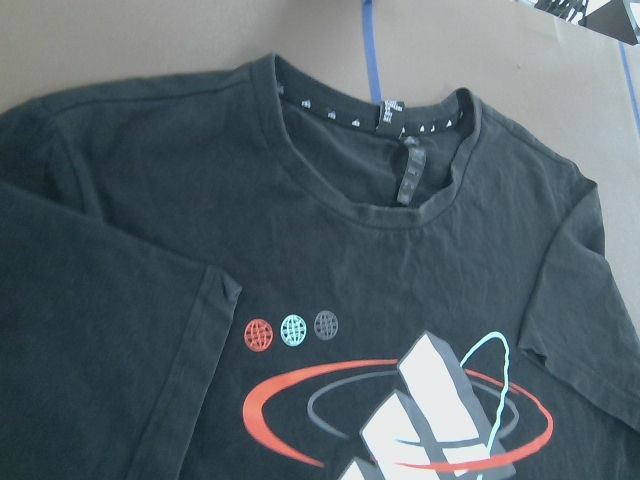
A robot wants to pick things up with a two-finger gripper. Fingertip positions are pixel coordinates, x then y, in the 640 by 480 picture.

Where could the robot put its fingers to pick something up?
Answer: [[389, 159], [427, 176]]

